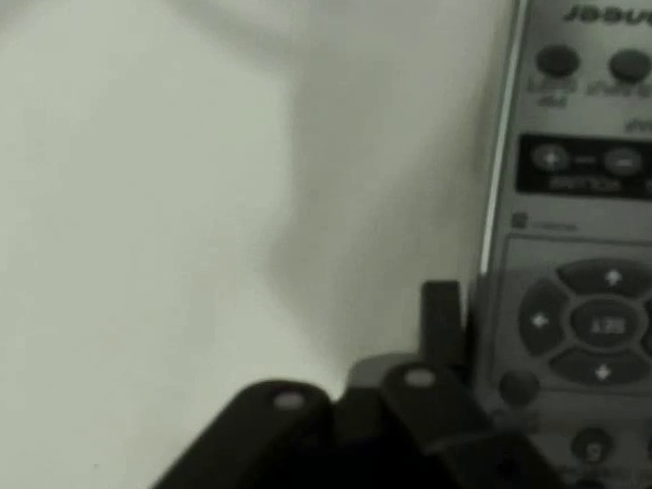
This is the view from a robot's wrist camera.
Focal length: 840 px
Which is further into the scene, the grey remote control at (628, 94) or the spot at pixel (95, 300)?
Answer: The spot at pixel (95, 300)
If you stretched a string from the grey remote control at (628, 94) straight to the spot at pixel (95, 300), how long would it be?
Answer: About 137 mm
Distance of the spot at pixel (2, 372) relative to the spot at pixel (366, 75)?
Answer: About 116 mm
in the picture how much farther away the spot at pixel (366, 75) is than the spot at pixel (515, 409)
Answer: About 58 mm
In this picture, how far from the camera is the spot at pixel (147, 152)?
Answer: About 209 mm
